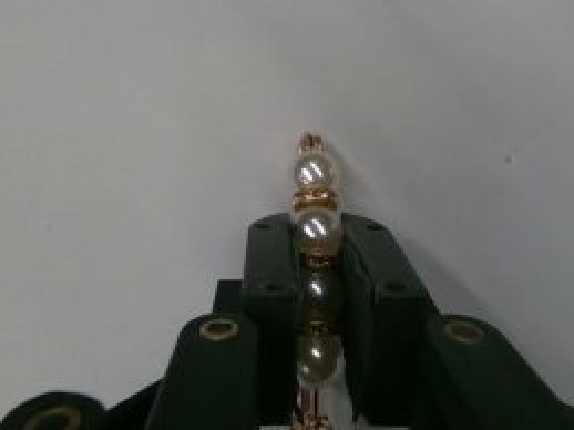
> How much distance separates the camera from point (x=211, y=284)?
112 millimeters
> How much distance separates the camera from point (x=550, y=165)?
112 millimeters
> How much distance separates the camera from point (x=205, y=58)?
123 millimeters
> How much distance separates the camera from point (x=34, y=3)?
130 millimeters
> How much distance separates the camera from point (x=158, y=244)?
114 millimeters
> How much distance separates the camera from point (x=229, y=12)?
125 millimeters
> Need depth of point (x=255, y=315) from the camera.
71 millimeters
